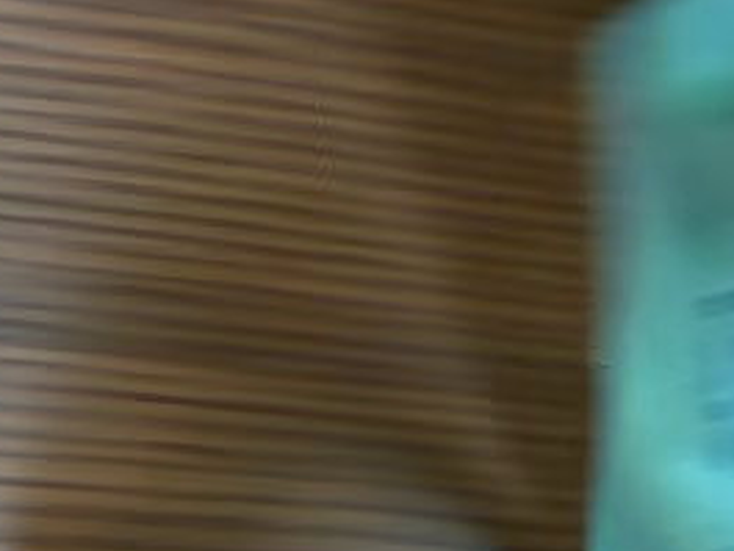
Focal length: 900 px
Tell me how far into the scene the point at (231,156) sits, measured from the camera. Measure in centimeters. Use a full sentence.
Relative to the camera, the point at (231,156) sits at a depth of 8.3 centimeters.

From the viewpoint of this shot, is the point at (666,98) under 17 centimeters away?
Yes

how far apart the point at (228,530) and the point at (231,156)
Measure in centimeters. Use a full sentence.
In the real scene, the point at (228,530) and the point at (231,156) are separated by 4.1 centimeters, point to point.

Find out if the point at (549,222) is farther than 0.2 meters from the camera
No

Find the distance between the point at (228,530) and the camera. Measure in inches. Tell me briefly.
The point at (228,530) sits 3.8 inches from the camera.

